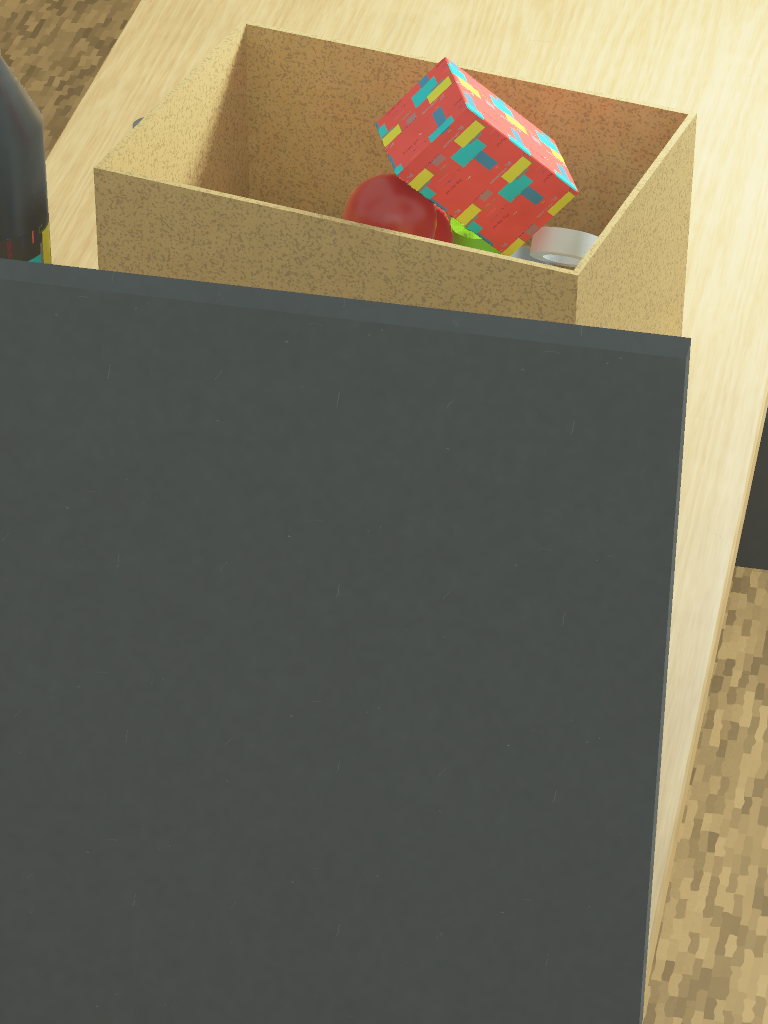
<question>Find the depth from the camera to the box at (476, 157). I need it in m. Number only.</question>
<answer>2.43</answer>
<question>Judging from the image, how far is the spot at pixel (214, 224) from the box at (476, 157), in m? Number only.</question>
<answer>0.20</answer>
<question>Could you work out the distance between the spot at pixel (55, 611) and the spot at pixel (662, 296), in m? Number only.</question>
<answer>0.85</answer>
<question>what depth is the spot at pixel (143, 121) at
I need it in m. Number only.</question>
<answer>2.51</answer>
